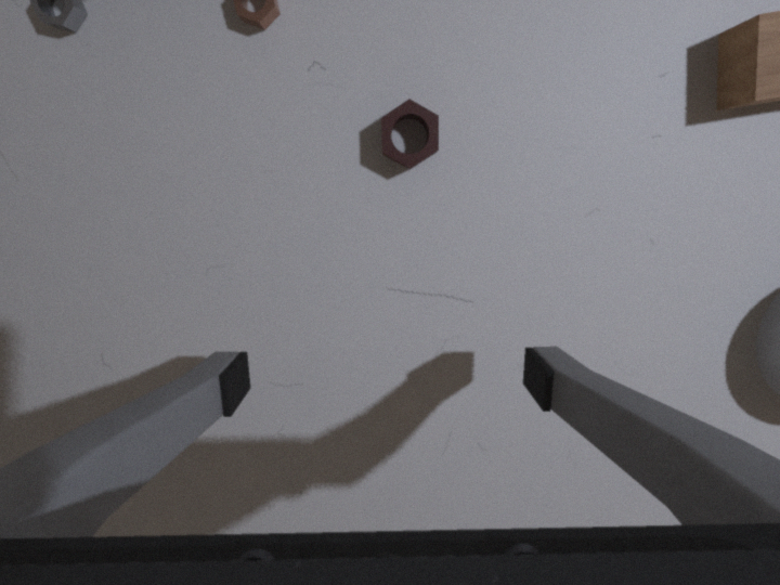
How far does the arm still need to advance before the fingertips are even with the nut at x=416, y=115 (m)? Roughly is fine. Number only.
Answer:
0.02
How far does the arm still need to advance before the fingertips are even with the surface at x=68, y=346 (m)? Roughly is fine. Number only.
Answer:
0.03
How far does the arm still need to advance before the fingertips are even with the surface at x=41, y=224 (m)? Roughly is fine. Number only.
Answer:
0.03
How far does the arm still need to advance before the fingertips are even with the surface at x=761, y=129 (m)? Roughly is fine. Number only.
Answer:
0.03
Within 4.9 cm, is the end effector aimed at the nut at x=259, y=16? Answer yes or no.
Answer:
No.
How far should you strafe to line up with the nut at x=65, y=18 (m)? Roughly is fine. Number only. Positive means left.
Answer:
+0.10
